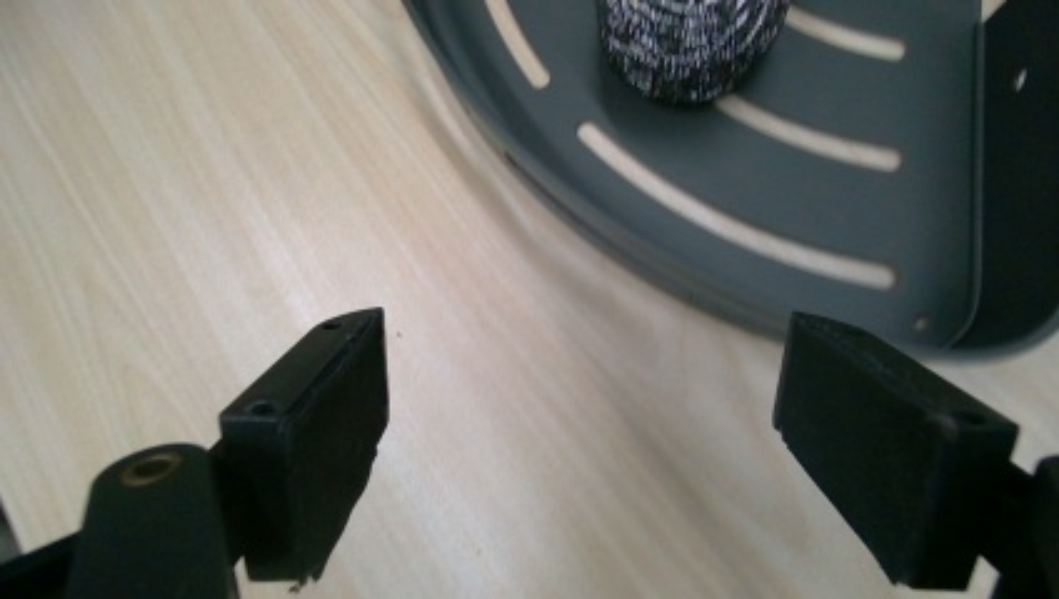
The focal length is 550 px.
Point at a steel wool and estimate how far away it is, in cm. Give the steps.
Position in the image: (690, 43)
Edge pixels: (605, 52), (765, 52)
Span in pixels = 765 - 605 = 160 px
Physical span ~ 5.1 cm
Depth = focal length * physical span / span in pixels = 550 * 5.1 / 160 = 17.5 cm
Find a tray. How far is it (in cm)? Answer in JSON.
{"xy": [800, 188], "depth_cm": 18.5}
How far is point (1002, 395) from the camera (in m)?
0.168
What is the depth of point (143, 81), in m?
0.231
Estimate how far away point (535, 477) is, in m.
0.185
